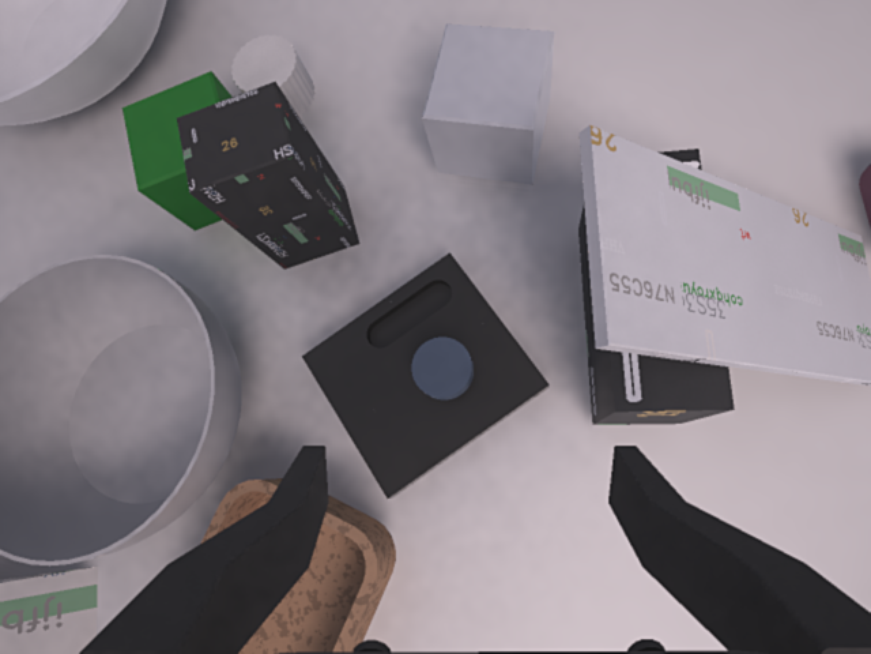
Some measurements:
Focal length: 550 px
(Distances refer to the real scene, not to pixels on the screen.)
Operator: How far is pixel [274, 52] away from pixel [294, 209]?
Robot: 0.100 m
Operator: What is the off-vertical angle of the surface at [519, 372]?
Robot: 90°
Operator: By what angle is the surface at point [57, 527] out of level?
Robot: 68°
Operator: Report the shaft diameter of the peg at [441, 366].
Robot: 0.024 m
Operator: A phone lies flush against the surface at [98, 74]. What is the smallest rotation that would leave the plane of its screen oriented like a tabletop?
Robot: 63°
